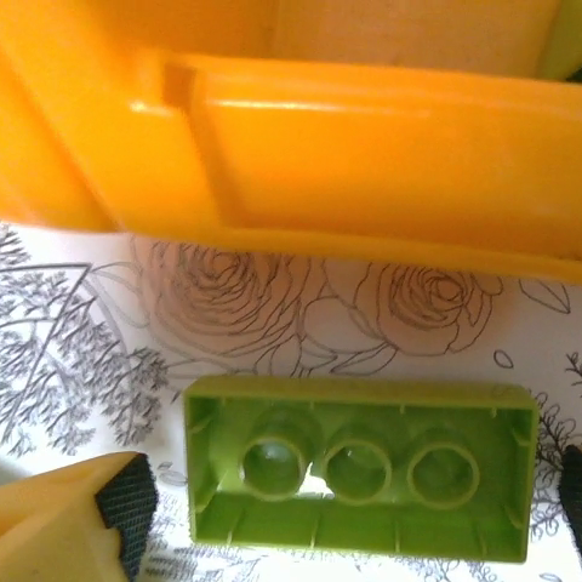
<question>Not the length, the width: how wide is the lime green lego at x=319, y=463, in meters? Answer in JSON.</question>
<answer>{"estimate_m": 0.032}</answer>
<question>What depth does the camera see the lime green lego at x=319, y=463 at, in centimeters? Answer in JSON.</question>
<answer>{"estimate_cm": 9.3}</answer>
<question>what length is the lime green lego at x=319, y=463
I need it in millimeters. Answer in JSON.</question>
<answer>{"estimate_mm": 64}</answer>
